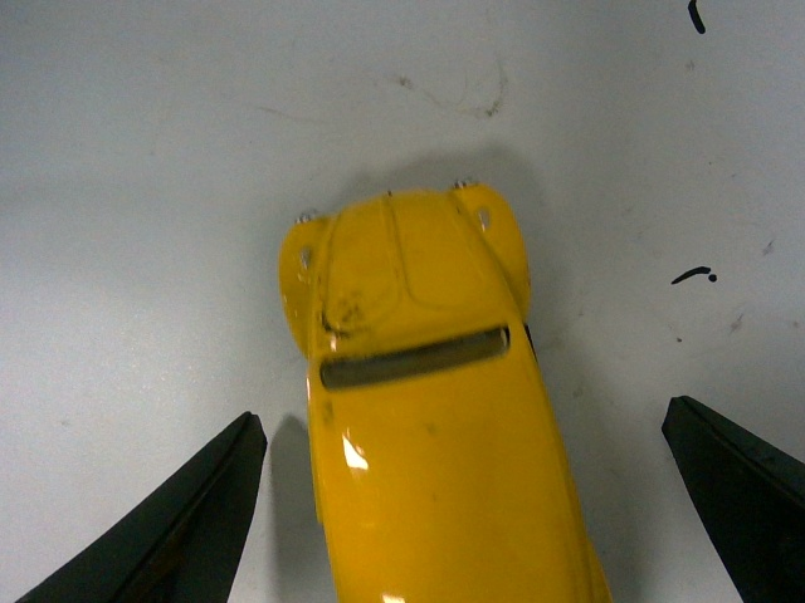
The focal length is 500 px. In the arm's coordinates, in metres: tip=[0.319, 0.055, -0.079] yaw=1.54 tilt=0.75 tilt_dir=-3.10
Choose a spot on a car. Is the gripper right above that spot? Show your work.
Car: at (428, 416)
Where the gripper would land: (442, 419)
Error right in the picture: about -0.002 m
Error up in the picture: about 0.000 m
Picture right, in the arm's axes = (cos(yaw), sin(yaw)) = (cos(1.54), sin(1.54)) = (0.031, 1.000)
Picture up, in the arm's axes = (-sin(yaw), cos(yaw)) = (-1.000, 0.031)
Move = error right * picture right + error up * picture up = -0.002 * (0.031, 1.000) + 0.000 * (-1.000, 0.031) = (0.000, -0.002) m
New position = tip + move = (0.319, 0.055) + (0.000, -0.002) = (0.319, 0.053) m
Length of the move = sqrt(0.000^2 + (-0.002)^2) = 0.002 m
Lined up (within 0.02 m)? 0.002 < 0.02, so yes
